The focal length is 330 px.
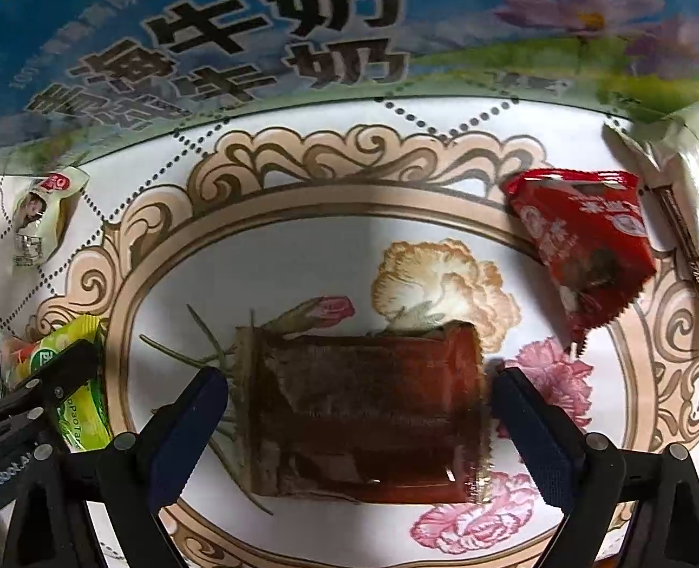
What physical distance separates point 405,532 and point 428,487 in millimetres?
21

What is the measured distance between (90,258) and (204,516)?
0.434 ft

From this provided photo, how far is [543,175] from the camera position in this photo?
100 millimetres

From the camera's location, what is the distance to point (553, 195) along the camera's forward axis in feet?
0.287

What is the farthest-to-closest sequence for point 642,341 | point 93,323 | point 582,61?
point 93,323, point 642,341, point 582,61

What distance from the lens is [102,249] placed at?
0.132 meters

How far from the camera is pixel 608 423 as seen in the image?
0.091m

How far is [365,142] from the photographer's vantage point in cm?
11.4

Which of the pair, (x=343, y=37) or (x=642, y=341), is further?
(x=642, y=341)

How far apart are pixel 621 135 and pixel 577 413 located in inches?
4.33

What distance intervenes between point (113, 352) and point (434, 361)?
139 mm

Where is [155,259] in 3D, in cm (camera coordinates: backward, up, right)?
(-12.7, 1.0, -8.4)

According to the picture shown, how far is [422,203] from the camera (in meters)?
0.112

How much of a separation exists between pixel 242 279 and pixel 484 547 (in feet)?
0.454

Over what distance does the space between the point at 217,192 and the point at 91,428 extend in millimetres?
129

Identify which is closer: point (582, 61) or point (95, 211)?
point (582, 61)

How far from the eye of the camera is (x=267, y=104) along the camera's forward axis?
109 millimetres

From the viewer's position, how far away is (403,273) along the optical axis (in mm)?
111

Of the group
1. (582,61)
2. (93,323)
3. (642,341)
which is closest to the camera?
(582,61)

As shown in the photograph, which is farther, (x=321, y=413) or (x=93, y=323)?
(x=93, y=323)

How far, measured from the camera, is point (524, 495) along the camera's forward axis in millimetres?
91

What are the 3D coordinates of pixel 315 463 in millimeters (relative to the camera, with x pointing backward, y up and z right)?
(-106, -63, -12)

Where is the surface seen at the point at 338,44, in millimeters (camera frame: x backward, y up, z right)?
(-68, 59, -3)
